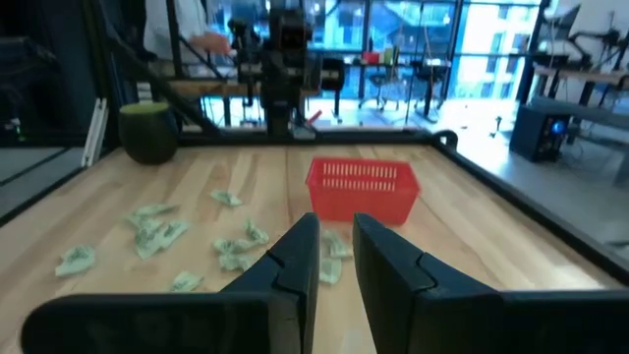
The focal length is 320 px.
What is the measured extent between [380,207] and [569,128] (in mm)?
3800

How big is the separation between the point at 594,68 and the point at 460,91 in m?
1.468

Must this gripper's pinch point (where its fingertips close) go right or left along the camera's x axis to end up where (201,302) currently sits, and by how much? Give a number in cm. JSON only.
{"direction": "left", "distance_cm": 2.3}

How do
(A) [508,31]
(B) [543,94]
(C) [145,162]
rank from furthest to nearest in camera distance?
(A) [508,31], (B) [543,94], (C) [145,162]

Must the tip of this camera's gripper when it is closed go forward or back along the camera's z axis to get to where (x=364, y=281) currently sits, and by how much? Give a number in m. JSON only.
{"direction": "back", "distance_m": 0.018}

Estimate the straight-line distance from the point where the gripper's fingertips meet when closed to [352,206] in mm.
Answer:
324

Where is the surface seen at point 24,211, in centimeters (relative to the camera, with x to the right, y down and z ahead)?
(-40.6, 5.1, 44.7)

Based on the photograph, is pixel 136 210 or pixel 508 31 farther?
pixel 508 31

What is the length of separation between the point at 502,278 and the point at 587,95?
13.006 feet

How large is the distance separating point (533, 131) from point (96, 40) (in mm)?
3525

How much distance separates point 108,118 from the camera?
0.683m

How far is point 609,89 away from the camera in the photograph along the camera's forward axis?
9.974 ft

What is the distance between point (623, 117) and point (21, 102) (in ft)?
12.614

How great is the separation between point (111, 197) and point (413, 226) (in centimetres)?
45.4

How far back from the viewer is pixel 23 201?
0.471 meters

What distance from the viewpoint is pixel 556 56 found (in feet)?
11.308

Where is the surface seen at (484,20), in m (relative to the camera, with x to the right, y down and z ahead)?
(2.192, -1.983, 4.051)

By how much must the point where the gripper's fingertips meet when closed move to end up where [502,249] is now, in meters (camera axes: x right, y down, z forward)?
(0.223, 0.072, 0.281)

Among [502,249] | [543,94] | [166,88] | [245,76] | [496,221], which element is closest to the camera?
[502,249]

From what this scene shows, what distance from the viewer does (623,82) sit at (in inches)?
104.67

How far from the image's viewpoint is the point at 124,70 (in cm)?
68.9

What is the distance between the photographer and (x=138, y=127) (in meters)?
0.584

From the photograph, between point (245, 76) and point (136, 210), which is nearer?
point (136, 210)

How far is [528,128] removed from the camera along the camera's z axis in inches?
122.38

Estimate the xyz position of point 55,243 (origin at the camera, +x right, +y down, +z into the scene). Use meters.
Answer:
(-0.309, 0.081, 0.381)

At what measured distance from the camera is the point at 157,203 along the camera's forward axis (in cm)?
48.0
